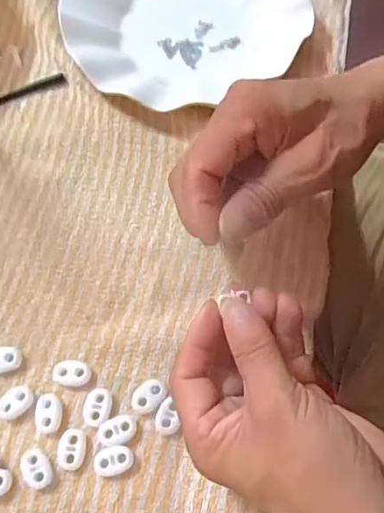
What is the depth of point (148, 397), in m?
0.304
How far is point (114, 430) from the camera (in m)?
0.295
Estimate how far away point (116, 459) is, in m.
0.291
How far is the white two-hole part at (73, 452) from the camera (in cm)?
29.5
